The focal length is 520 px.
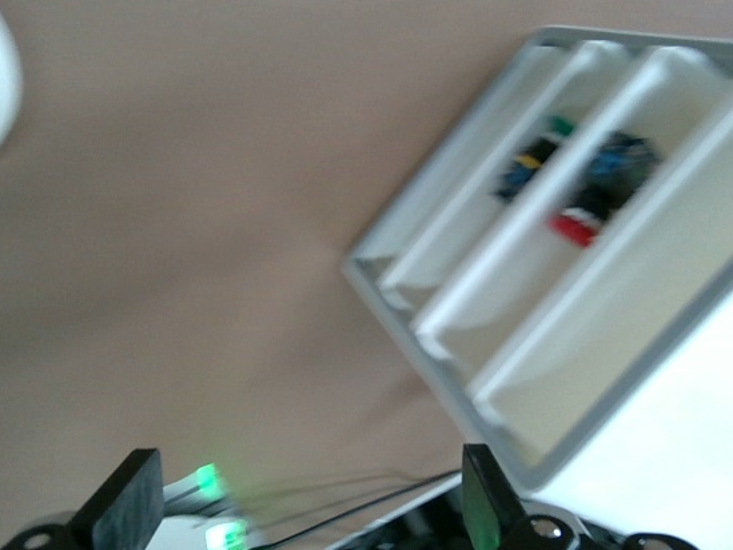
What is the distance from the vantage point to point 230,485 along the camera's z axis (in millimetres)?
602

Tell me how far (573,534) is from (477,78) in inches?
17.00

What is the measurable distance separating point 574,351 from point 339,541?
0.573m

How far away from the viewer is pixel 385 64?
0.428m

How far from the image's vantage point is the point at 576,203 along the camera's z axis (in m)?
0.363

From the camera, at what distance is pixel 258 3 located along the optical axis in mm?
371

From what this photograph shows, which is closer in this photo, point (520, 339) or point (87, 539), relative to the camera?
point (87, 539)

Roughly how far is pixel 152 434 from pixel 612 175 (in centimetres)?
48.1

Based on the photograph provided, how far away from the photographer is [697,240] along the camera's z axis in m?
0.277

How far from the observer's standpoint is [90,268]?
419 mm

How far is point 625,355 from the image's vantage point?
0.277 m

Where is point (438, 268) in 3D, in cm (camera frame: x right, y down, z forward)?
(6.0, -0.5, 43.4)

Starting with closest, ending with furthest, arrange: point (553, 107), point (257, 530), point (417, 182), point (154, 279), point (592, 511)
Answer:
point (592, 511) → point (553, 107) → point (154, 279) → point (417, 182) → point (257, 530)

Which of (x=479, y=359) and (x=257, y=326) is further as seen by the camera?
(x=257, y=326)

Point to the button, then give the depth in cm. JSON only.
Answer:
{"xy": [580, 216], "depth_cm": 36.2}

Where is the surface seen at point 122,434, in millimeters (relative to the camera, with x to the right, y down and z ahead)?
(-245, 160, 511)

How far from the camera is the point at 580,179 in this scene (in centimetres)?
35.8

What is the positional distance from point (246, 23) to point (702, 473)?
435 mm
